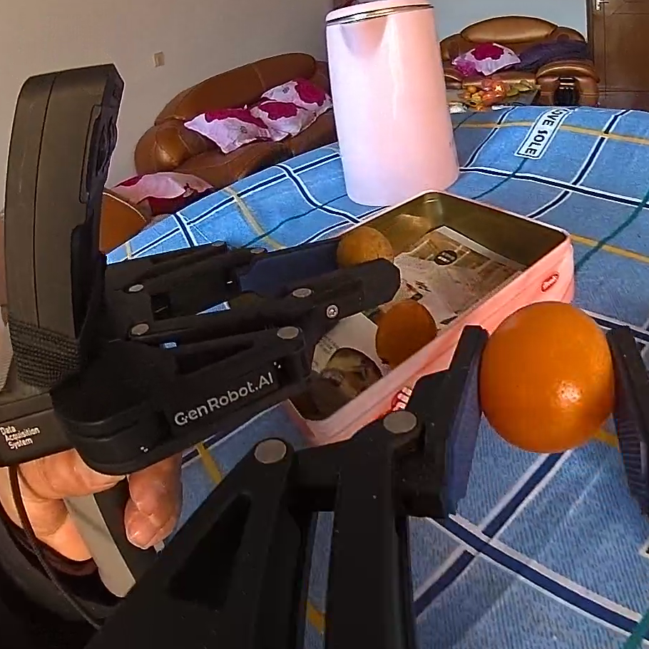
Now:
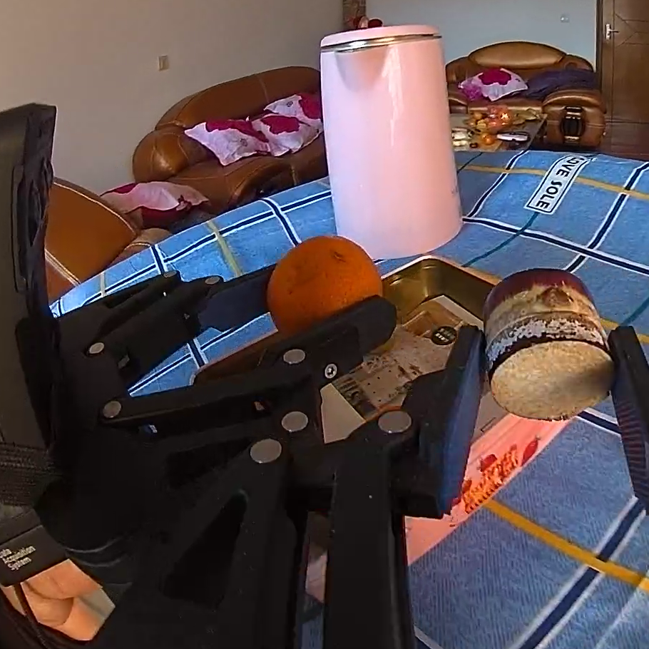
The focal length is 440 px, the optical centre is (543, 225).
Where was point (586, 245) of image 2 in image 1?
[570, 182]
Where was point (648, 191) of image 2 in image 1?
[625, 133]
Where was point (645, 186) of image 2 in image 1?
[622, 129]
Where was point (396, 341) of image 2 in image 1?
[404, 265]
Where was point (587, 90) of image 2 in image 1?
[579, 61]
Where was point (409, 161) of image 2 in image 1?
[409, 116]
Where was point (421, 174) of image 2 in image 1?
[420, 127]
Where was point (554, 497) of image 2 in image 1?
hidden
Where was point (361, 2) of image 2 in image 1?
out of view
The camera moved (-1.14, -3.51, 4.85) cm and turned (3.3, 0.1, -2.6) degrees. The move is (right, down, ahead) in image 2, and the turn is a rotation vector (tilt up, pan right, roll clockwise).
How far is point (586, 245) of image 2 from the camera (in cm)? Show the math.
Same point in image 1: (570, 182)
Lens distortion: small
Without the rotation = (570, 182) rotated by (-3.3, -0.1, 2.6) degrees = (570, 209)
Parallax in y = 209 - 245 = -36 px
Pixels from centre = 209 - 225 = -16 px
Depth = (focal length * move down - pixels from centre * move ahead) / parallax = (440 * (-3.51) - (-16) * 4.85) / (-36) = (-1544.4 - (-77.6)) / (-36) = -1466.8 / (-36) = 40.7 cm
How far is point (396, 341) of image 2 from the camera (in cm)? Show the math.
Same point in image 1: (404, 265)
Lens distortion: too large to triangulate
Depth by eye ≈ 29.0 cm
